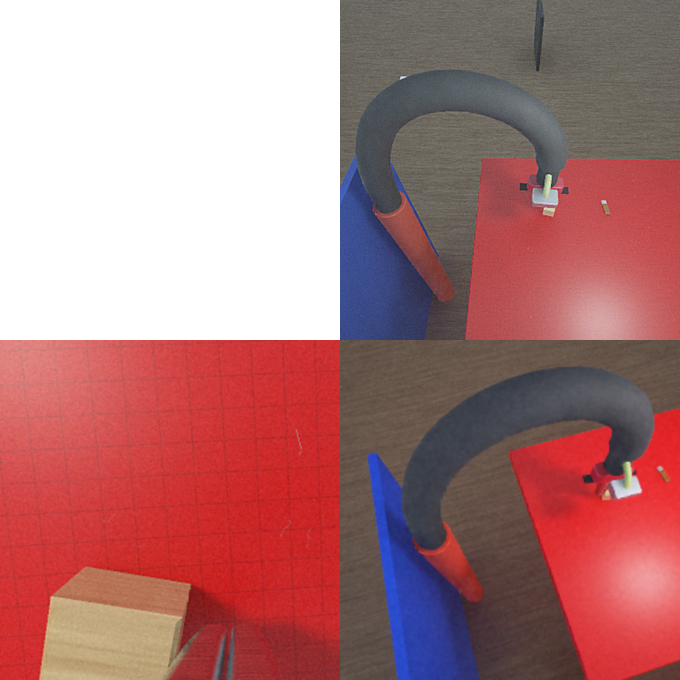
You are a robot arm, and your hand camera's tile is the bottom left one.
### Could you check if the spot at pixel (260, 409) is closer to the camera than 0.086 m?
no

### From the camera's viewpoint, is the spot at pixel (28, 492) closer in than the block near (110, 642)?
no

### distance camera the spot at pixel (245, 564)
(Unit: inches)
5.3 in

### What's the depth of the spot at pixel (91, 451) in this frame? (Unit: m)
0.134 m

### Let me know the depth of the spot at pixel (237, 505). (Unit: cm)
13.2 cm

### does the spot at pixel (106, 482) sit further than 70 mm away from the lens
yes

